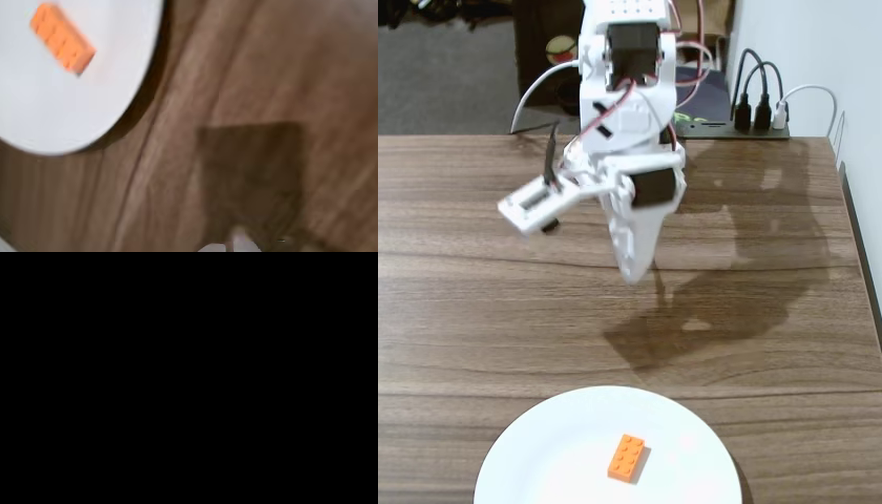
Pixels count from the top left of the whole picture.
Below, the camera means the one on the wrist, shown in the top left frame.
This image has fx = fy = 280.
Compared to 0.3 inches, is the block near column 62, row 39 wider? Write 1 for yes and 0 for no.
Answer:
1
